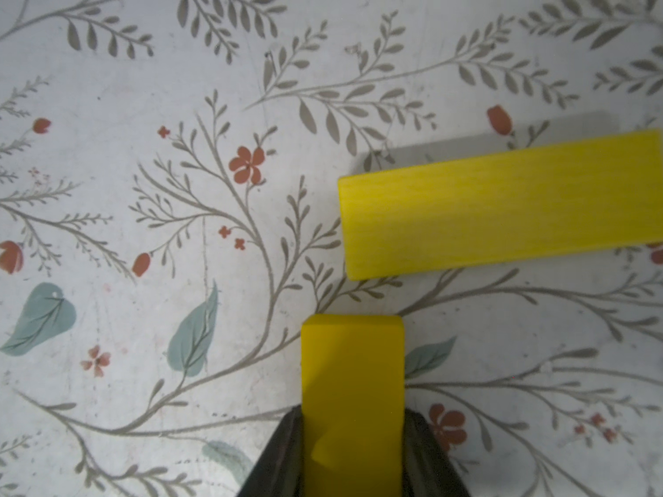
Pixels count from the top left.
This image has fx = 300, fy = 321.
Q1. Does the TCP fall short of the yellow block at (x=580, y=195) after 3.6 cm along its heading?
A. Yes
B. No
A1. B. No

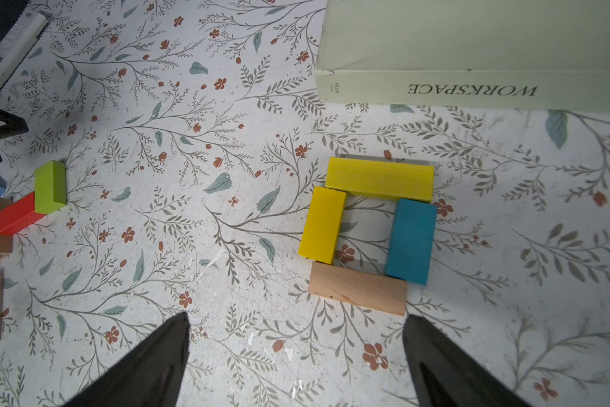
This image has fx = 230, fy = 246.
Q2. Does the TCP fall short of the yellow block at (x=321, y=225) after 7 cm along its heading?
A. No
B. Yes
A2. B. Yes

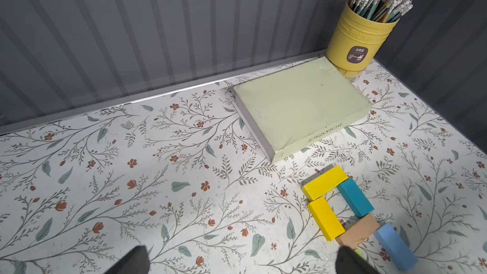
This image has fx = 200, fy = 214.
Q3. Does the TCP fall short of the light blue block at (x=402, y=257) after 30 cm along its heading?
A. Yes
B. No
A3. B. No

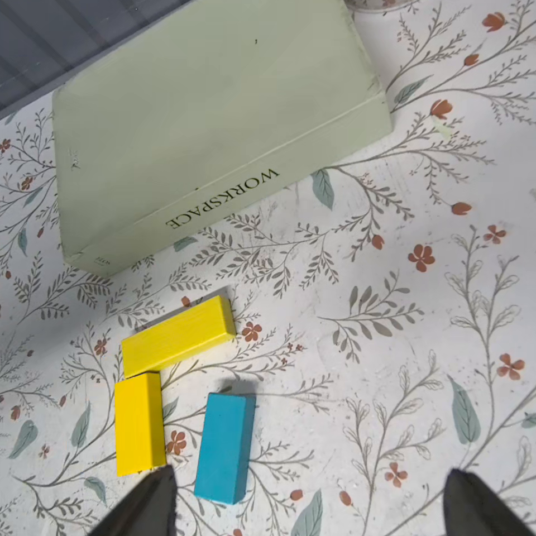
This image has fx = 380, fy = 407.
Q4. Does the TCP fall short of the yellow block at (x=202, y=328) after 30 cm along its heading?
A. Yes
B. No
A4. B. No

